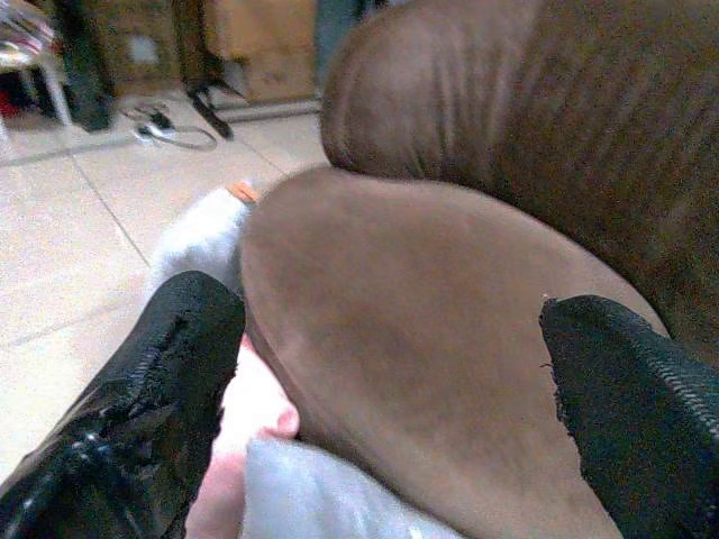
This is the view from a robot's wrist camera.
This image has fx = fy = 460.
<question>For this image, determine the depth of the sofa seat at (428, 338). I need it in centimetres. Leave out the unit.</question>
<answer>49.7</answer>
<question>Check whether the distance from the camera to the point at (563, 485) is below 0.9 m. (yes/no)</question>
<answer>yes</answer>
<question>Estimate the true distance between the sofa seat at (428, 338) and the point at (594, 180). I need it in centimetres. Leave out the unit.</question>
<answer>39.4</answer>
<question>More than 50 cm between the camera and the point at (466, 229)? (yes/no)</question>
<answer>yes</answer>
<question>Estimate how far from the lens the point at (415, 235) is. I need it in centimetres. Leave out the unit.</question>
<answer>63.5</answer>
